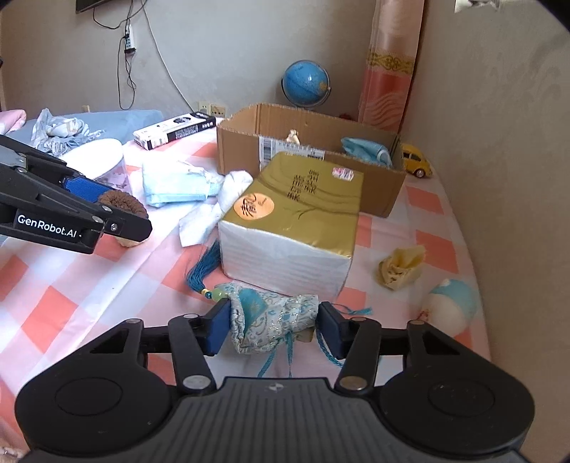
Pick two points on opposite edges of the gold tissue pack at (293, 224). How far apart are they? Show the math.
Actual size ≈ 9.3 cm
Endpoints: (227, 211), (355, 237)
Apparent size = √((355 − 227)² + (237 − 211)²) = 131 px
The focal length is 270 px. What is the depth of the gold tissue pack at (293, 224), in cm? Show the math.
Depth = focal length × actual size ÷ apparent size = 270 × 9.3 ÷ 131 = 19.2 cm
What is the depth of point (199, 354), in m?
0.069
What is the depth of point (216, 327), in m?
0.101
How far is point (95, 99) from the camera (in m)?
1.351
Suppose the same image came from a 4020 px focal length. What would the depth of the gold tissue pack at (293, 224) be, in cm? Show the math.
Depth = focal length × actual size ÷ apparent size = 4020 × 9.3 ÷ 131 = 285.4 cm
